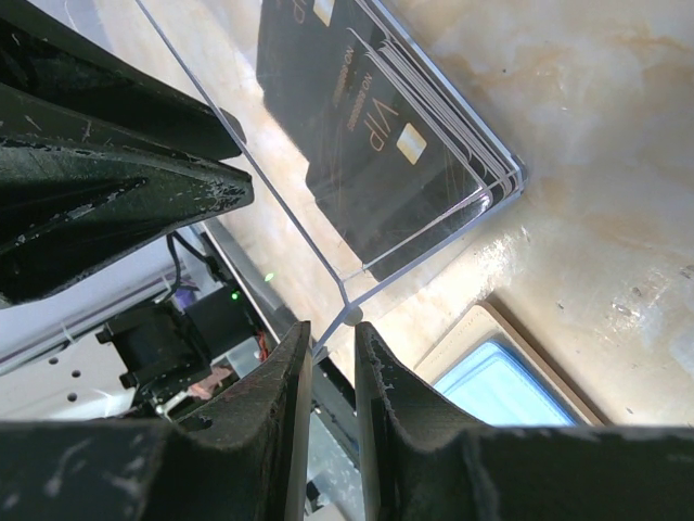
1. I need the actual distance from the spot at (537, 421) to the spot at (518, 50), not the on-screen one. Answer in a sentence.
A straight line from the spot at (537, 421) to the spot at (518, 50) would be 12.3 centimeters long.
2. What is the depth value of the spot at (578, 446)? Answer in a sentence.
Seen from the camera, the spot at (578, 446) lies at a depth of 3.2 centimeters.
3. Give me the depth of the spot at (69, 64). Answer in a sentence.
The spot at (69, 64) appears at a camera distance of 13.0 centimeters.
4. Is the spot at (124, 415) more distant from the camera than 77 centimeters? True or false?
false
